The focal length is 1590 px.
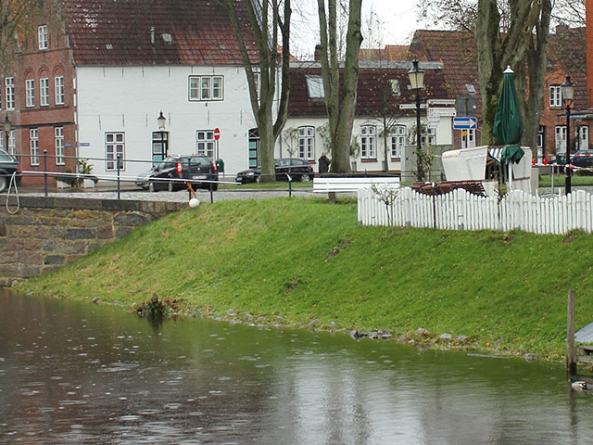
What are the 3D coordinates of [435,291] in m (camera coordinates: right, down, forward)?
(2.00, 1.00, 22.96)

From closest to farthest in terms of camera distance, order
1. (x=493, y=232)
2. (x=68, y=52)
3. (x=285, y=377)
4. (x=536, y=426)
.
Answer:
1. (x=536, y=426)
2. (x=285, y=377)
3. (x=493, y=232)
4. (x=68, y=52)

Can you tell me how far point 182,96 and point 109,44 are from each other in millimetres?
3342

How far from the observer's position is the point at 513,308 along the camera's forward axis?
20.9 m

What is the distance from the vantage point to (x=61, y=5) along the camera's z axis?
54.3 m

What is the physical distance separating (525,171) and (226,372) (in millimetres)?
8596

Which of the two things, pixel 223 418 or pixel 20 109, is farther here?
pixel 20 109

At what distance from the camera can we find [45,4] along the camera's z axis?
49051 millimetres

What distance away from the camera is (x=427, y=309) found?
73.2ft

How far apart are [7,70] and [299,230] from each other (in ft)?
120

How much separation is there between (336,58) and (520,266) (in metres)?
22.7

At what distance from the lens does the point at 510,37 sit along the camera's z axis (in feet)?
99.5

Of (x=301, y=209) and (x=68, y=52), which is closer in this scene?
(x=301, y=209)

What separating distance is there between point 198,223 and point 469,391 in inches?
631

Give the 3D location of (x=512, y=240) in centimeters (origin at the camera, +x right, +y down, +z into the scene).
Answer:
(322, 27, 2361)

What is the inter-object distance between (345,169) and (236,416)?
30457 millimetres

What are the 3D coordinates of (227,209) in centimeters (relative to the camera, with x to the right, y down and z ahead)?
(-141, -26, 3283)

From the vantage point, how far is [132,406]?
55.3ft

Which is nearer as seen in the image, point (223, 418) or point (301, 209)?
point (223, 418)

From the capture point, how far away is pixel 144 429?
15.2 meters

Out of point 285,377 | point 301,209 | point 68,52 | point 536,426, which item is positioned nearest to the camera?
point 536,426

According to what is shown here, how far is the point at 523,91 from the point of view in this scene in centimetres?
4713

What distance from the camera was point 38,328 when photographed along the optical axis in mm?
25225
